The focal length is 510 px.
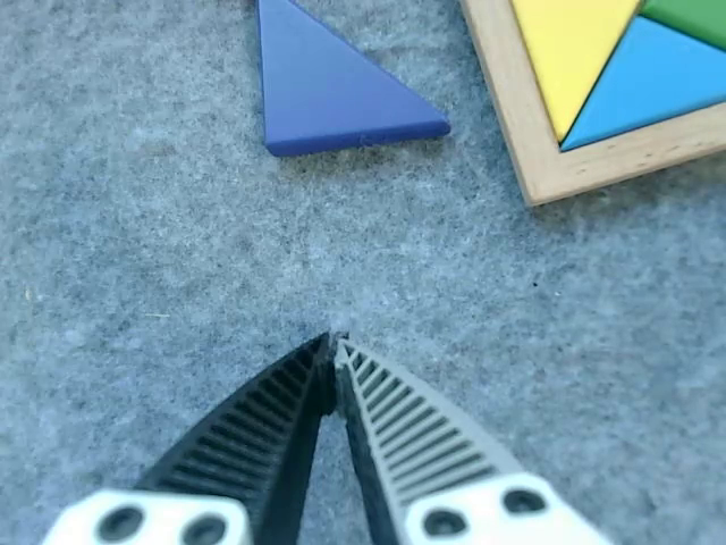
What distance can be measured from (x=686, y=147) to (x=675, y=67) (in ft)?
0.059

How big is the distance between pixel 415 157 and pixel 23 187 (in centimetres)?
11.8

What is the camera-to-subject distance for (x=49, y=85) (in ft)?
0.509

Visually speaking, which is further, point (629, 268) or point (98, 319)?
point (98, 319)

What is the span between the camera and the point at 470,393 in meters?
0.128

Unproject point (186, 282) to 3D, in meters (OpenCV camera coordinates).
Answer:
(-0.050, 0.003, 0.144)

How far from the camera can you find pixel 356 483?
0.127 metres

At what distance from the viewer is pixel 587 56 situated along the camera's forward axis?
0.384 feet

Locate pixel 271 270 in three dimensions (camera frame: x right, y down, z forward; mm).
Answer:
(-25, 0, 139)

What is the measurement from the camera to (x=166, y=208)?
14.6 cm

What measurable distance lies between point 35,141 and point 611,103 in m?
0.160

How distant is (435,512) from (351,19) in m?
0.122

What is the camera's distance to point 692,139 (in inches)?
4.44

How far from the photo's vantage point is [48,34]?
0.156m

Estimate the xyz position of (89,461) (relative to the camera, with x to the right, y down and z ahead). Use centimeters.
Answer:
(-7.8, 5.4, 14.6)

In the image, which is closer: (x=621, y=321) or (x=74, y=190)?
(x=621, y=321)

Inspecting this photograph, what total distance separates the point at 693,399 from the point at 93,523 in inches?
4.86

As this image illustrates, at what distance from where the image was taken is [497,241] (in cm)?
12.9

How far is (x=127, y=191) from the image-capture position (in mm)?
148

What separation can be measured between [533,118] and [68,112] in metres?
0.133

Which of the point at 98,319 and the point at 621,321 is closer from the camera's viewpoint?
the point at 621,321
